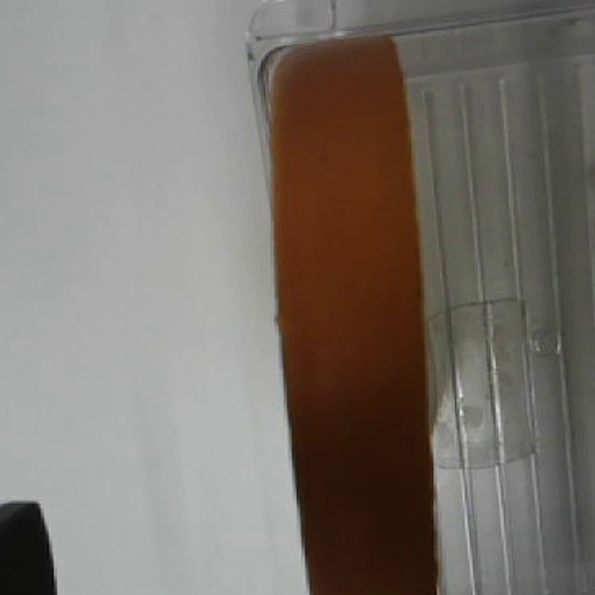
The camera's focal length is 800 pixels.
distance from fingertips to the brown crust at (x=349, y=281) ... 45 mm
